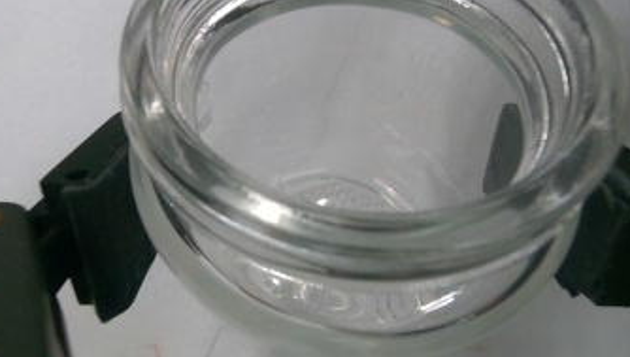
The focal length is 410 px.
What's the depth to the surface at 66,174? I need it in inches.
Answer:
3.0 inches
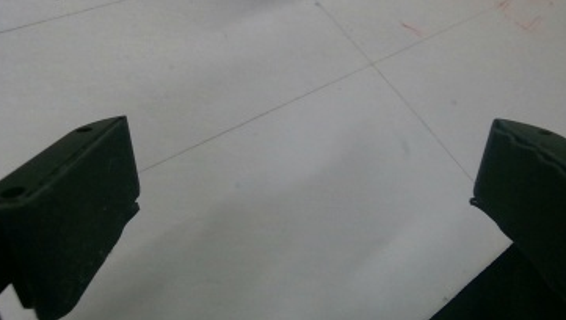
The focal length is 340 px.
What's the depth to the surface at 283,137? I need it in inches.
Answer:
6.0 inches
